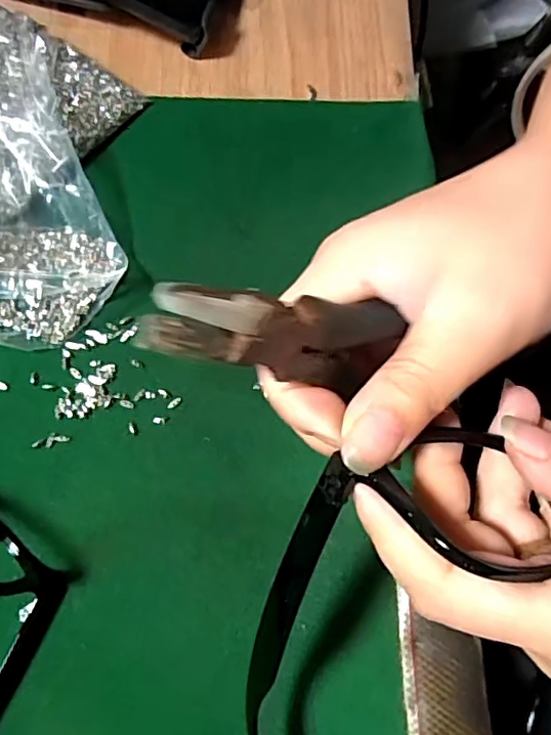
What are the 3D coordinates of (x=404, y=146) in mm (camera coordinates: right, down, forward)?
(62, -111, 315)

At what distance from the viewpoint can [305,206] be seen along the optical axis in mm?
302

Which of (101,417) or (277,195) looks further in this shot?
(277,195)

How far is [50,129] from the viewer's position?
27.5cm

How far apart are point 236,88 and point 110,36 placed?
0.078 metres

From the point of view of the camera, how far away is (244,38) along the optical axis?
0.327 meters

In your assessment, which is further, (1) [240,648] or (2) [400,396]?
(1) [240,648]

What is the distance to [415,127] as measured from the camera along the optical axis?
31.8cm

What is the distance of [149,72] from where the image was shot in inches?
12.47

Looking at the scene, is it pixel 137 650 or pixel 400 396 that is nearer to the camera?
pixel 400 396

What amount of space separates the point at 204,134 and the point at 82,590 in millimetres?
228

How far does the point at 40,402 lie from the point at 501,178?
200 millimetres

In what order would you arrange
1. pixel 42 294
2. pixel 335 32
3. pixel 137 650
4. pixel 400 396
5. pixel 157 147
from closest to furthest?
pixel 400 396
pixel 137 650
pixel 42 294
pixel 157 147
pixel 335 32

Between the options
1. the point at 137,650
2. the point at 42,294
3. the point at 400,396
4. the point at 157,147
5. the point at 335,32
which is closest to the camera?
the point at 400,396

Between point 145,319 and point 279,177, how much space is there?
10.0 cm

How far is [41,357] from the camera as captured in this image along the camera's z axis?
264mm

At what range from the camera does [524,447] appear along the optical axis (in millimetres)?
180

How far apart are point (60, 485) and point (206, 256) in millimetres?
129

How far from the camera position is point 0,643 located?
231 mm

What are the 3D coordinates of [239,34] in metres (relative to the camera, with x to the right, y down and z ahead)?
(-0.022, -0.179, 0.328)

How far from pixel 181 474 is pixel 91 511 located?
42mm

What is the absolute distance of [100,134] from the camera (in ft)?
0.954

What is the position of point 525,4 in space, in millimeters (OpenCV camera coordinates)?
(277, -411, 732)
